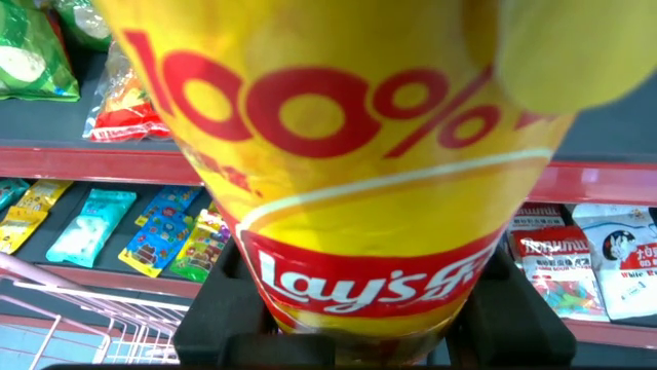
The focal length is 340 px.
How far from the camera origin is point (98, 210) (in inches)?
31.99

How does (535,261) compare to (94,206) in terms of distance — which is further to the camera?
(94,206)

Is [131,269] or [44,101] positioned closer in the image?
[44,101]

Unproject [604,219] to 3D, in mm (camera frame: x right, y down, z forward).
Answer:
(521, 54, 628)

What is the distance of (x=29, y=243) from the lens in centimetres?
81.0

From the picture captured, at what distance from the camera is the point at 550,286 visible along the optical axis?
587 mm

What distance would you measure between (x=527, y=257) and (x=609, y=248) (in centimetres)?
14.3

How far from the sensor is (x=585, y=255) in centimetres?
59.3

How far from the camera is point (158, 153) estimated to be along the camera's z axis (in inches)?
13.92

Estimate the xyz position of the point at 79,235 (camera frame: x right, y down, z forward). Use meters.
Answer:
(-0.581, 0.105, 0.769)

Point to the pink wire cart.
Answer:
[64, 295]

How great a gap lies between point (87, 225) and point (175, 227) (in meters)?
0.219

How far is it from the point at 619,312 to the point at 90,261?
1.043 metres

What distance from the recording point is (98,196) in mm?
847

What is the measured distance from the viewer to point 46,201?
2.862 feet

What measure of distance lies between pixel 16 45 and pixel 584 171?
0.644 m

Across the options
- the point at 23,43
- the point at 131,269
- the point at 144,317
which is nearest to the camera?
the point at 23,43

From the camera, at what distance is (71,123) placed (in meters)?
0.414
